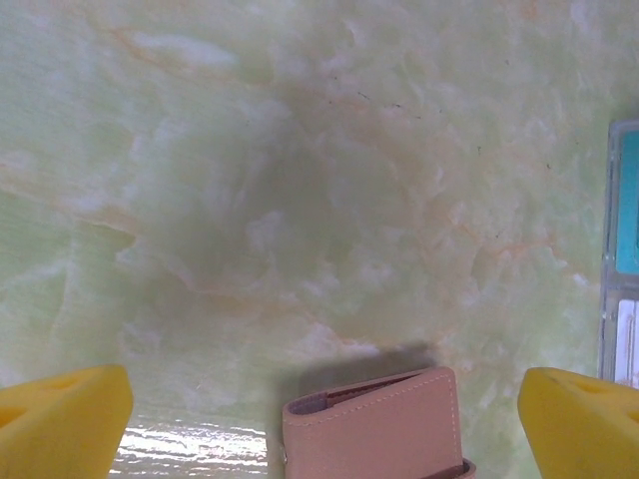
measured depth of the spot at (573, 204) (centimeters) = 22
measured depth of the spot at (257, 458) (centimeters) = 14
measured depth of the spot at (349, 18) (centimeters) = 15
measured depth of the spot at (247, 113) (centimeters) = 13
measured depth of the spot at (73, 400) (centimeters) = 7
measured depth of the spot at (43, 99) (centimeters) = 11
